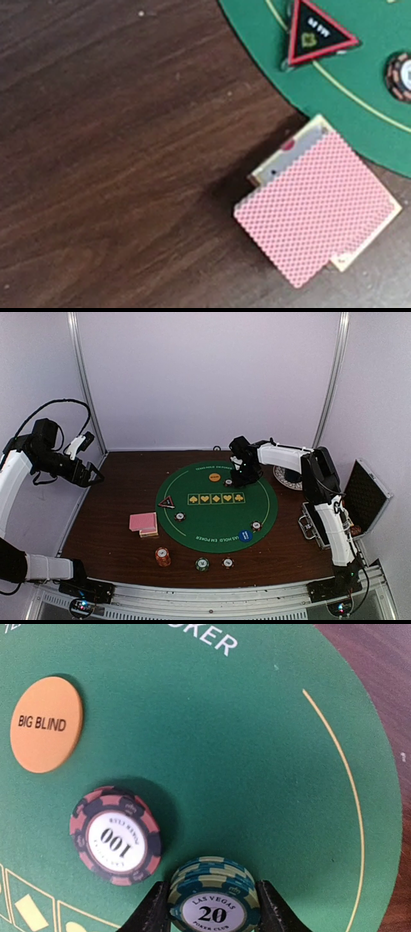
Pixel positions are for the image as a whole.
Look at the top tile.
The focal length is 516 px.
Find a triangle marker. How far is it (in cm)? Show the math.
Position in the image: (318, 29)
Endpoints: (288, 29), (353, 35)
Size in pixels = √((353 − 288)² + (35 − 29)²) = 65 px
Actual size ≈ 5.1 cm
Depth = focal length × actual size / size in pixels = 516 × 5.1 / 65 = 40.5 cm
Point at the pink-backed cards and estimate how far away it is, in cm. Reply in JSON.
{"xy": [316, 208], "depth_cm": 32.4}
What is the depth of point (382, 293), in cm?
34.9
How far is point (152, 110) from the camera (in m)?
0.362
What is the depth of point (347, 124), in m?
0.379
